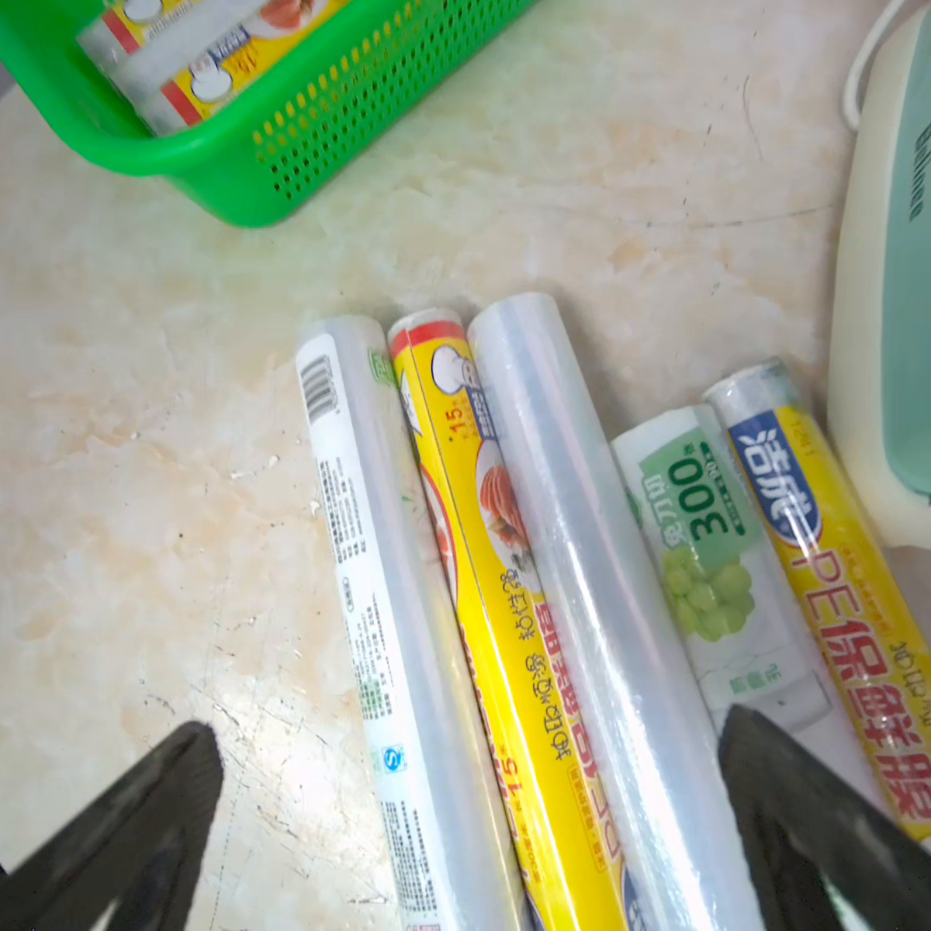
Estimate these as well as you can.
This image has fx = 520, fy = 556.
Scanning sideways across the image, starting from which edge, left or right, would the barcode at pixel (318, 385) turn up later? Right
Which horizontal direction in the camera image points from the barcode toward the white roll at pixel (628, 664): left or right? Right
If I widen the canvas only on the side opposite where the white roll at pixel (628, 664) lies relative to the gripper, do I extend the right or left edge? Left
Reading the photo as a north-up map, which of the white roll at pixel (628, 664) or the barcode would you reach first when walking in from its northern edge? The barcode
